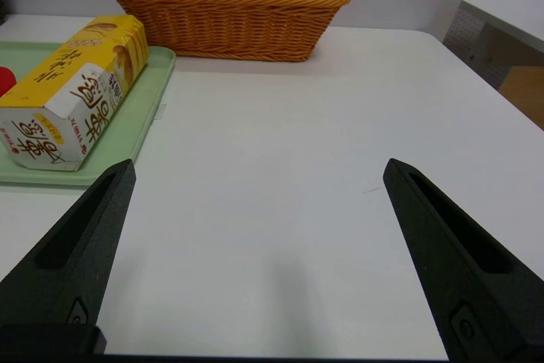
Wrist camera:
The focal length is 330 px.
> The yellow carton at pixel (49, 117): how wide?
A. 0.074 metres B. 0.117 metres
A.
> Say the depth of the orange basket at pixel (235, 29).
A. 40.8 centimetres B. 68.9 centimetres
A.
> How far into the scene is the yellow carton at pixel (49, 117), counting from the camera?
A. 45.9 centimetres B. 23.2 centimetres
B.
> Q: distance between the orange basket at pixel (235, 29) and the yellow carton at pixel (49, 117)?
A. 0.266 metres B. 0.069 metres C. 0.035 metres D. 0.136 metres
A.
